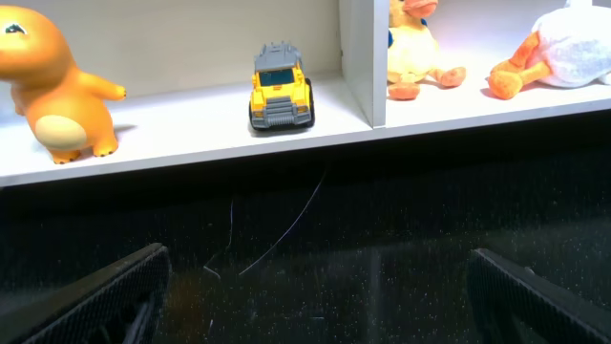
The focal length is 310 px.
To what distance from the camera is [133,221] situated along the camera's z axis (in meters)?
0.38

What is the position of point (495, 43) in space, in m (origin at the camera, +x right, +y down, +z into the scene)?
(0.262, -0.172, 0.407)

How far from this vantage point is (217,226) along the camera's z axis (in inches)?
13.77

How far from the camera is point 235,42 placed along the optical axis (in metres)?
0.43

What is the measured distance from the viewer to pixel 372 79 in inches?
10.76

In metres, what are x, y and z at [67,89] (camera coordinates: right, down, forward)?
(-0.213, -0.077, 0.282)

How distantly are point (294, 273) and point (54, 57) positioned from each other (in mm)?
284

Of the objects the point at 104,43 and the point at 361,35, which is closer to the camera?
the point at 361,35

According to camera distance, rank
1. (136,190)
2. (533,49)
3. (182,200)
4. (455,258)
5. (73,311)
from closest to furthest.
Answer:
(73,311), (455,258), (533,49), (182,200), (136,190)

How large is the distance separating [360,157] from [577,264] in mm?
254

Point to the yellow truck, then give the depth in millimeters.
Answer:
[282,87], 287 millimeters

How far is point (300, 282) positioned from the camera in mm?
276

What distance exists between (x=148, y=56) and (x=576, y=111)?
1.667 ft

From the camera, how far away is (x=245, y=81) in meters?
0.46

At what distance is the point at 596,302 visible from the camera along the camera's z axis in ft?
0.76

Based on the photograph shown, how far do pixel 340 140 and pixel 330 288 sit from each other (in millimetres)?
136

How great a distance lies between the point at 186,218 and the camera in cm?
36.9
